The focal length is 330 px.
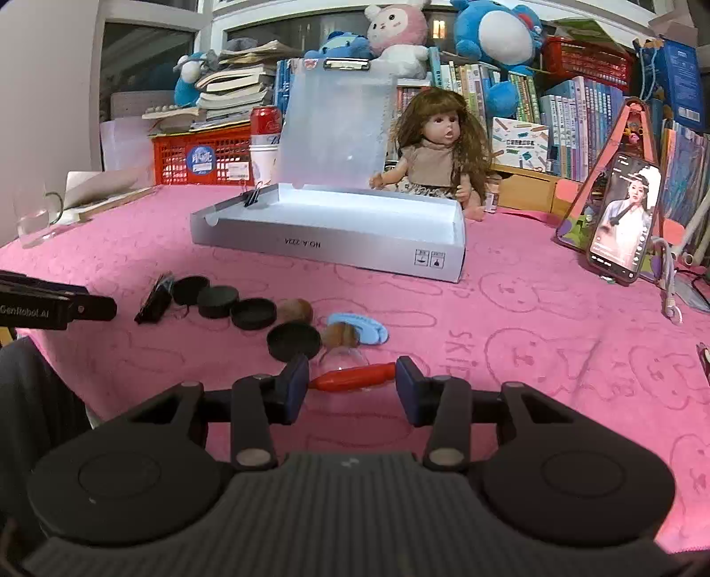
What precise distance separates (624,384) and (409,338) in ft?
0.536

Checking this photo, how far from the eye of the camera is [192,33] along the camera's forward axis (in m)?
0.766

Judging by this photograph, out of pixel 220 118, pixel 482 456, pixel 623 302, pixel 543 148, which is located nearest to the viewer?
pixel 482 456

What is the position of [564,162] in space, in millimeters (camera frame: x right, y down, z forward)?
(427, -242, 533)

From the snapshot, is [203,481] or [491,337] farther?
[491,337]

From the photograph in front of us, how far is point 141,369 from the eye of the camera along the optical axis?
171mm

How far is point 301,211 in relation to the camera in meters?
0.486

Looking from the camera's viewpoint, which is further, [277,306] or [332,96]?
[332,96]

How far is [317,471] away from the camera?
0.052 m

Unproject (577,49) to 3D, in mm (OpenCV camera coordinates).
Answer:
(475, -492, 439)

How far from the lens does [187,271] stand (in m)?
0.294

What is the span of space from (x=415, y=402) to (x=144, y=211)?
60.0 cm

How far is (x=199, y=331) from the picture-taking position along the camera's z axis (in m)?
0.212

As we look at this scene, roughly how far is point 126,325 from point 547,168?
0.702 meters

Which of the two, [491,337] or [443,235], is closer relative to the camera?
[491,337]

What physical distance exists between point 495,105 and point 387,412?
61.8 cm

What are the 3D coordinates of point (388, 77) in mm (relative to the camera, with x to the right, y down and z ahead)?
(77, -425, 585)

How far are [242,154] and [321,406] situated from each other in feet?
2.294

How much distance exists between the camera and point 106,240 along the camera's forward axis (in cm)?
37.4

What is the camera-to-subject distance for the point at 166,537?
3.3cm

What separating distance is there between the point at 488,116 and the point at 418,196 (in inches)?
10.95

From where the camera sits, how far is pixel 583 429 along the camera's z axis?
0.056 metres

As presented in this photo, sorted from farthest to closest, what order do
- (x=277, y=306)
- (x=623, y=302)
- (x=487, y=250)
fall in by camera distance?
1. (x=487, y=250)
2. (x=623, y=302)
3. (x=277, y=306)
